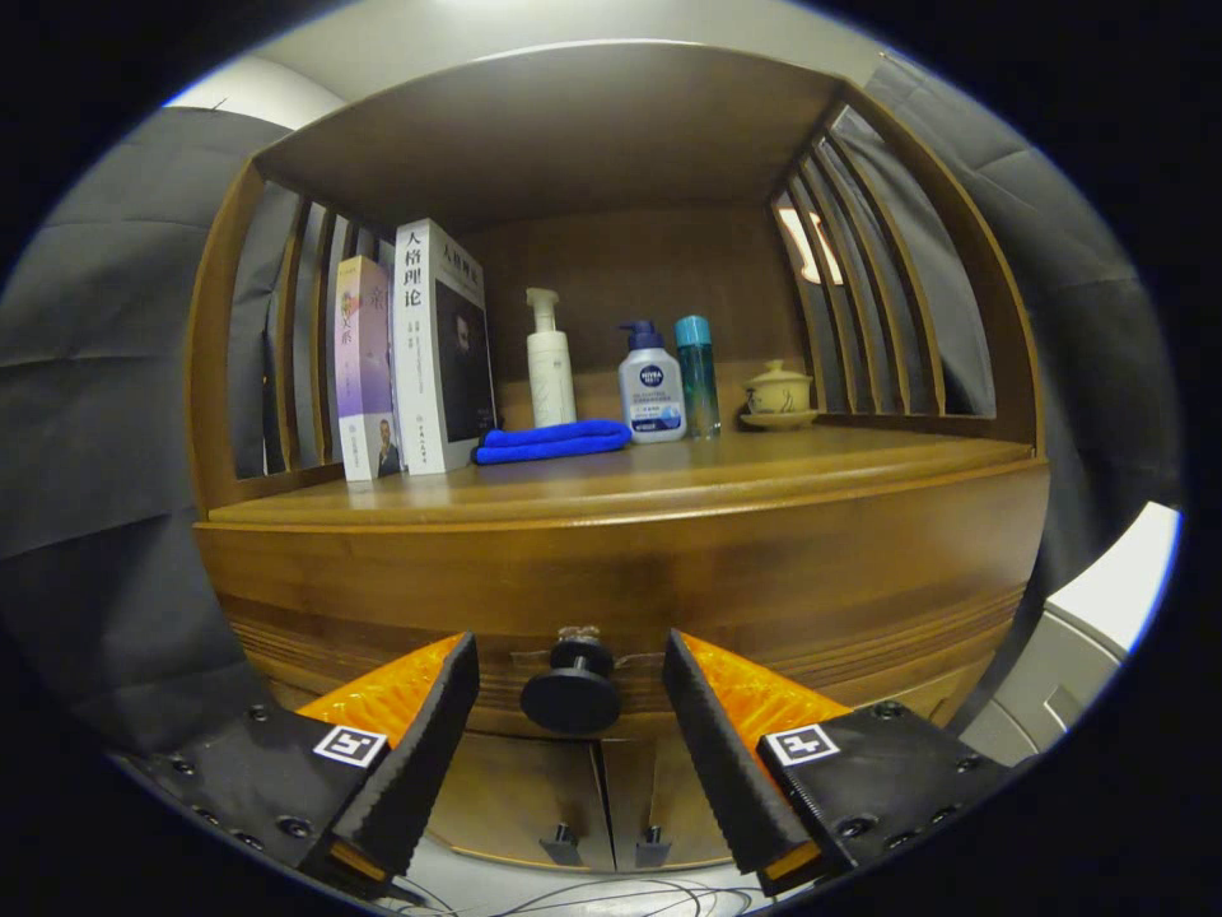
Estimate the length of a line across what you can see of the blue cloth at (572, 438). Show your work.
True size ~ 12.9 cm
Endpoints: (478, 448), (630, 432)
Size in the image = sqrt((630 - 478)**2 + (448 - 432)**2) = 153 px
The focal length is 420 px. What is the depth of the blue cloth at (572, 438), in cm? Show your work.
Distance = focal length * true size / size in the image = 420 * 12.9 / 153 = 35.4 cm
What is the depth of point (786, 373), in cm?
38.4
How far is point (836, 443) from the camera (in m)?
0.249
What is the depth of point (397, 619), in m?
0.184
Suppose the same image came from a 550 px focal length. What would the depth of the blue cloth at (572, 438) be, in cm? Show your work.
Distance = focal length * true size / size in the image = 550 * 12.9 / 153 = 46.4 cm
